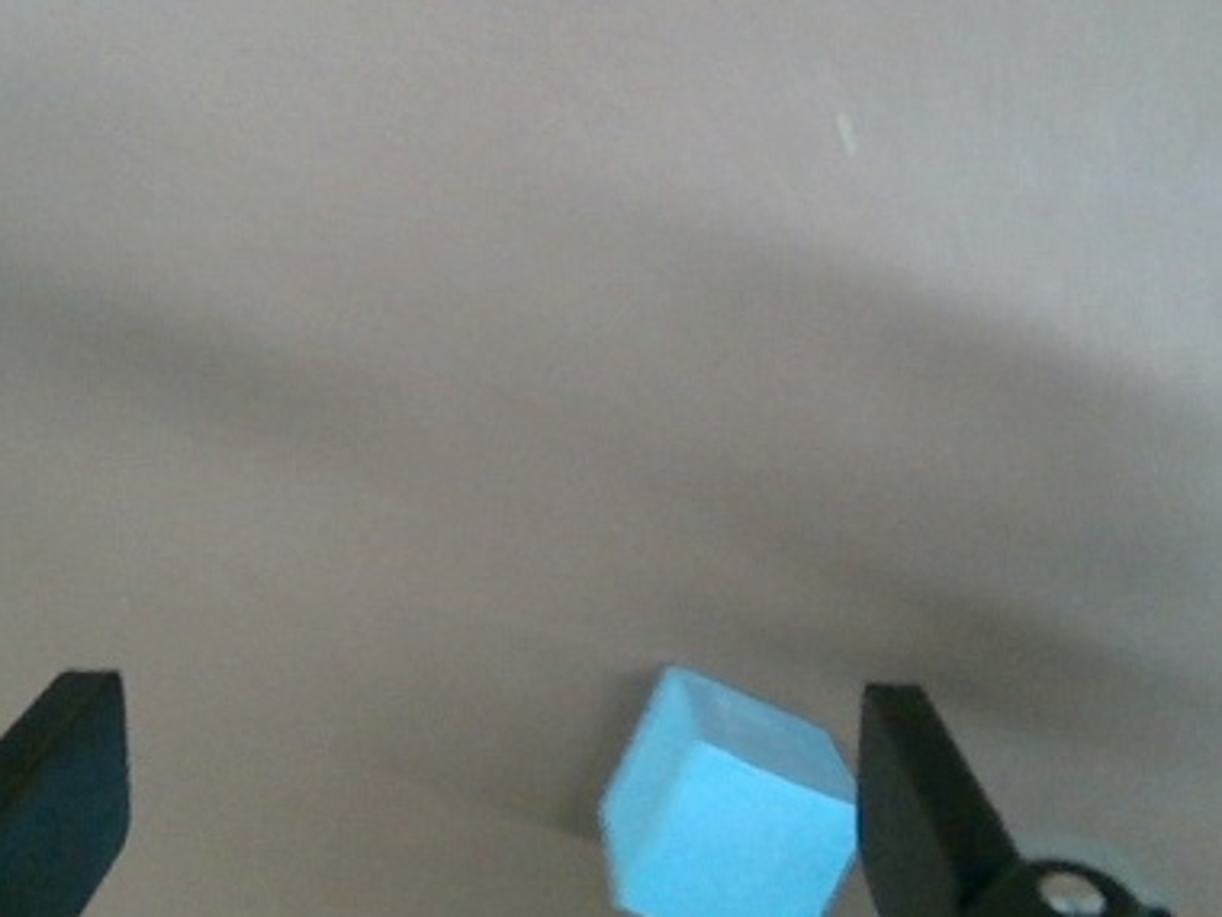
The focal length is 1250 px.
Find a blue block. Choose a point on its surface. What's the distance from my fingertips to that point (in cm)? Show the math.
Where the fingertips would meet: at (494, 752), depth: about 16.4 cm
Blue block: at (731, 799), depth: about 36.3 cm
Forward = object depth - fingertip depth = 36.3 - 16.4 = 19.9 cm
Right of the fingertips: about 5.7 cm
Down from the fingertips: about 8.9 cm
Total distance = sqrt(forward^2 + right^2 + down^2) = sqrt(19.9^2 + 5.7^2 + 8.9^2) = 22.5 cm
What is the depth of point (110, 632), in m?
0.410
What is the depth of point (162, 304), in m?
0.402
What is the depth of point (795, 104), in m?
0.406
